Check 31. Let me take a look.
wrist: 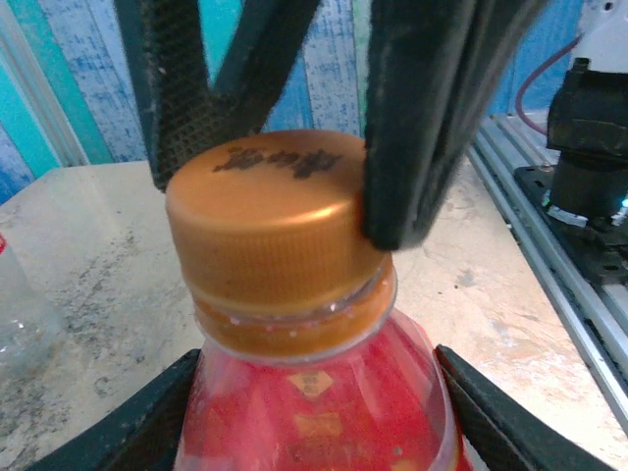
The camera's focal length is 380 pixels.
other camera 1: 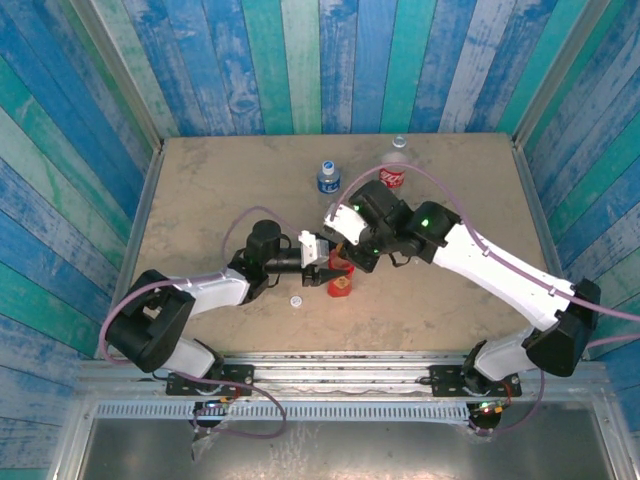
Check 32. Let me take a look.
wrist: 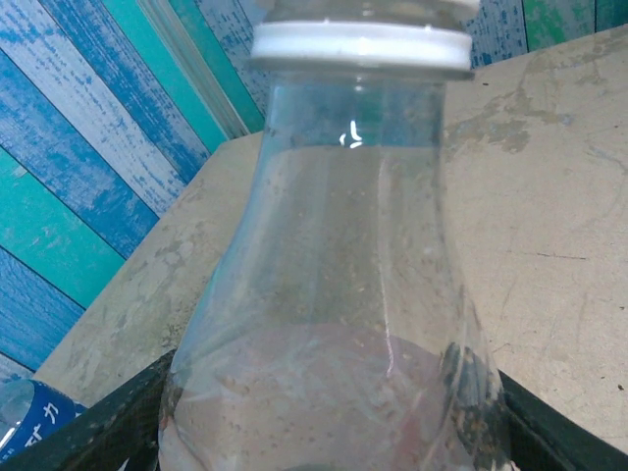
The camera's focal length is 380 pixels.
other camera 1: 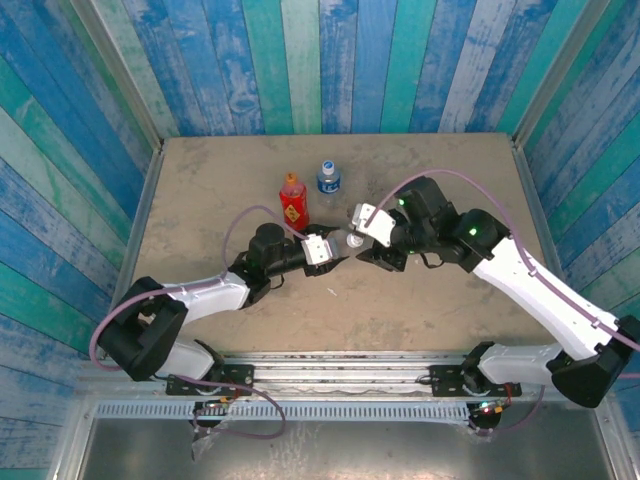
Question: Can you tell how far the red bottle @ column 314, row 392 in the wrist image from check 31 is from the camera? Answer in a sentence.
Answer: The depth is 6cm.

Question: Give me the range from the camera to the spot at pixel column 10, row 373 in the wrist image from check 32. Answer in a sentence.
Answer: It's roughly 46cm from the lens.

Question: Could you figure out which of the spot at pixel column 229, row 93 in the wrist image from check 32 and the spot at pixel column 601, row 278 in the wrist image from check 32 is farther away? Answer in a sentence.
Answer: The more distant is the spot at pixel column 229, row 93 in the wrist image from check 32.

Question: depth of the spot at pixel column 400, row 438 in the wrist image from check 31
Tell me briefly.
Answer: Roughly 7cm.

